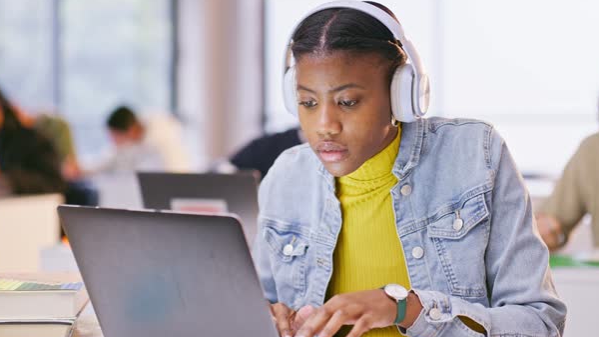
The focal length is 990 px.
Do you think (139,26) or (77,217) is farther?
(139,26)

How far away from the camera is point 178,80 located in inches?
303

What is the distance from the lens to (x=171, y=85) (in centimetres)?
771

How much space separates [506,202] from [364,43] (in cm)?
34

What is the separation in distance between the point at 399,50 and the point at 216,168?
330 cm

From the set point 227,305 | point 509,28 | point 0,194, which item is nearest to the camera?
point 227,305

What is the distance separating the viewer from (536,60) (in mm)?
6470

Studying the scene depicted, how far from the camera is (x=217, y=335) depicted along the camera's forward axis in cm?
128

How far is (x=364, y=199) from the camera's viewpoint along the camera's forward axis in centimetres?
170

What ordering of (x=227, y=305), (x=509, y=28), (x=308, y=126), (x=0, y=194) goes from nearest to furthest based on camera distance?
(x=227, y=305) < (x=308, y=126) < (x=0, y=194) < (x=509, y=28)

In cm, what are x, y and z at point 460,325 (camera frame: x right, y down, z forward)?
(24, 24, 147)

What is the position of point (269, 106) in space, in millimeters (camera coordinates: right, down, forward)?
(-230, -468, 7458)

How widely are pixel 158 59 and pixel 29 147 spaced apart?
2611 mm

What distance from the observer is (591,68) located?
20.9 feet

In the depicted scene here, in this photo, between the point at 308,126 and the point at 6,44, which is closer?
the point at 308,126

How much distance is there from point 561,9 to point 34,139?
3430 millimetres

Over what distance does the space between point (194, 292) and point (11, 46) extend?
6354 millimetres

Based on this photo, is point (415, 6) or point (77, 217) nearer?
point (77, 217)

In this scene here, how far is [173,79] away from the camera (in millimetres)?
7707

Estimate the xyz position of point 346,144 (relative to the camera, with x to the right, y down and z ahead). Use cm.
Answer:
(8, -4, 156)

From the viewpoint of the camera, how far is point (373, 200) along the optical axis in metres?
1.69

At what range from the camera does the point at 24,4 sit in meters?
7.25

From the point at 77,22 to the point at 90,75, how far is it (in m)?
0.41
